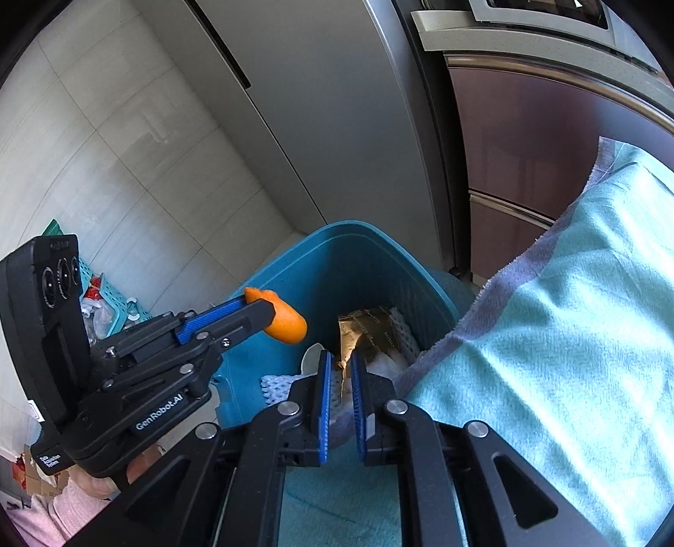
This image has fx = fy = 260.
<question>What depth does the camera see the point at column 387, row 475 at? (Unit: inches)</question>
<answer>around 2.9 in</answer>
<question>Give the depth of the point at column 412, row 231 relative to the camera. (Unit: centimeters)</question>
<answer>around 68.9 cm</answer>
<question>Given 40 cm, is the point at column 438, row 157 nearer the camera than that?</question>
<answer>no</answer>
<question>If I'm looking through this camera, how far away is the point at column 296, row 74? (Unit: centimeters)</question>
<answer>around 46.6 cm</answer>
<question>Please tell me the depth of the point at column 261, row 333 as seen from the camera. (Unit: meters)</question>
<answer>around 0.292 m</answer>
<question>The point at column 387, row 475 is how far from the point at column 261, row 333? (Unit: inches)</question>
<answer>around 9.5 in</answer>
